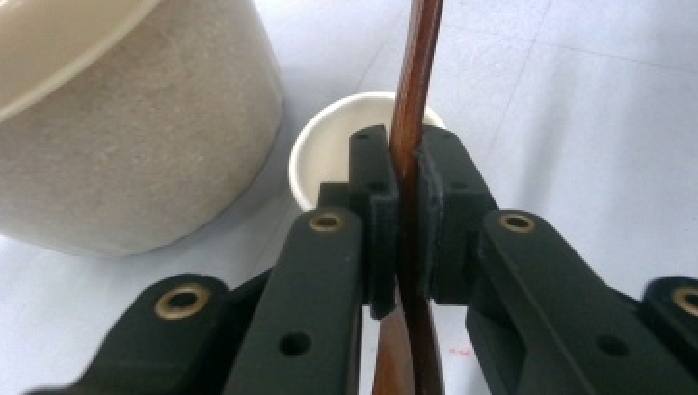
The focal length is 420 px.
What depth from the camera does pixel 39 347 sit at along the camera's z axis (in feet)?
0.76

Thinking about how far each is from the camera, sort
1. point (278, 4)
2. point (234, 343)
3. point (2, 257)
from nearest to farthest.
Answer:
point (234, 343)
point (2, 257)
point (278, 4)

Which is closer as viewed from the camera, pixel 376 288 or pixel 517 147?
pixel 376 288

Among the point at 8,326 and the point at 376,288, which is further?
the point at 8,326

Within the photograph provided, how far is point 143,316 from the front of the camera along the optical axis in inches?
2.46

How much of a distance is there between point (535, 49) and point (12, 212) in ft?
0.90

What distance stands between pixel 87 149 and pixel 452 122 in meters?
0.18

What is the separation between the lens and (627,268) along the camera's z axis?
0.18 m

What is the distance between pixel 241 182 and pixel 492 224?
0.559ft

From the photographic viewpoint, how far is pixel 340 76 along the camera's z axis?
275mm

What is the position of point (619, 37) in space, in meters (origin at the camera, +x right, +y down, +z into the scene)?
(0.163, -0.096, 0.242)

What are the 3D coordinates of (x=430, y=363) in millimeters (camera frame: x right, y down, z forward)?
(18, 35, 88)

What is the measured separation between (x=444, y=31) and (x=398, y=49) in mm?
33

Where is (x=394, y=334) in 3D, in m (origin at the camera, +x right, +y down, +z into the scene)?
(0.010, 0.031, 0.094)

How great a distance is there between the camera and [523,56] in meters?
0.25

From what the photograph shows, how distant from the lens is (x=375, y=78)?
0.877 ft

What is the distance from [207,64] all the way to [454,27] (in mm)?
173

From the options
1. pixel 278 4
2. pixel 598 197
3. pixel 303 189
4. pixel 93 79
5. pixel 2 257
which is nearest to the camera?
pixel 93 79

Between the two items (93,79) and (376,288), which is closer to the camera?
(376,288)

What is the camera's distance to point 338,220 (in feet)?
0.26

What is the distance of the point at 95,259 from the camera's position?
251mm

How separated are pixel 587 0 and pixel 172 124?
260 mm

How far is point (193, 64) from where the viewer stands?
0.16m
